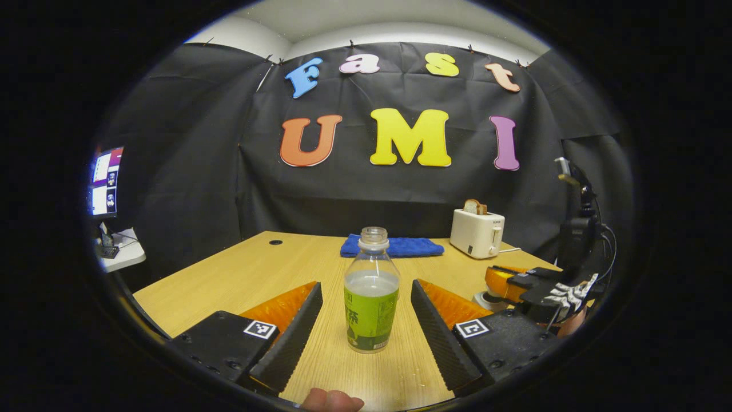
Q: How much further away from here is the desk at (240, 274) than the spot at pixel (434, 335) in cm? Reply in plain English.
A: The front-to-back separation from the spot at pixel (434, 335) back to the desk at (240, 274) is 27.9 cm.
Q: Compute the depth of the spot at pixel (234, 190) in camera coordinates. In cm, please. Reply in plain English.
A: In this image, the depth of the spot at pixel (234, 190) is roughly 72.0 cm.
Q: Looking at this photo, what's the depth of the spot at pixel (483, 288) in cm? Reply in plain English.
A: Along the camera's viewing axis, the spot at pixel (483, 288) is 32.7 cm out.
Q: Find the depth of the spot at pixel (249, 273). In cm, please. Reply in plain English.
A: The spot at pixel (249, 273) appears at a camera distance of 37.1 cm.
